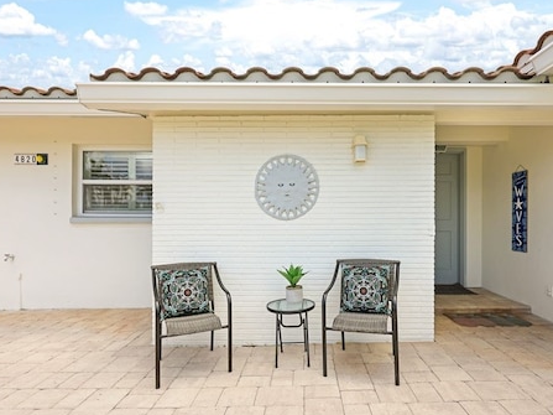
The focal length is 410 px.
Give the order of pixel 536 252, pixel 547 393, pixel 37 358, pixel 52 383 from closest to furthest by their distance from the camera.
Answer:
pixel 547 393
pixel 52 383
pixel 37 358
pixel 536 252

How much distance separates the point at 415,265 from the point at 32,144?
5.61m

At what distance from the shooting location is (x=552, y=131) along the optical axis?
512cm

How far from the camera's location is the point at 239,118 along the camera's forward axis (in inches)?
176

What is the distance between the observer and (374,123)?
14.4 feet

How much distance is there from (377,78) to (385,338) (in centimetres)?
276

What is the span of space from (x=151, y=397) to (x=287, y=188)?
2347mm

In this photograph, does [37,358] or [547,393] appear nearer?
[547,393]

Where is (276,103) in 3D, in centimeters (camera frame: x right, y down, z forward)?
(1, -99, 399)

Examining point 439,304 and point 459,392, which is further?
point 439,304

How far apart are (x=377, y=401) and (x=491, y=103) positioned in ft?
9.74

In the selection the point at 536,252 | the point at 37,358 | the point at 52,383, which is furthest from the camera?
the point at 536,252

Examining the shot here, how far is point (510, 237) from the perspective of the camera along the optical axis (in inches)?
242

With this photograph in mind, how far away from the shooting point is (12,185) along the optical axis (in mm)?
6286

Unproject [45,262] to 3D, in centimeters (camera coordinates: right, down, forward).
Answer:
(-338, 81, 625)

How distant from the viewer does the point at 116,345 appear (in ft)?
14.7

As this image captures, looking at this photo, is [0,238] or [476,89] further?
[0,238]

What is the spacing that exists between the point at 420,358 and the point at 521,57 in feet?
11.1

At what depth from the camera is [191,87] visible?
13.0 ft

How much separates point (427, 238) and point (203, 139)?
104 inches

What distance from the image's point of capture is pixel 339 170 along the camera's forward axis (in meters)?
4.41

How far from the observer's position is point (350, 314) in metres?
3.66

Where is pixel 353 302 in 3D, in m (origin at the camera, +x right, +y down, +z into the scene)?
(0.74, 0.92, 3.86)
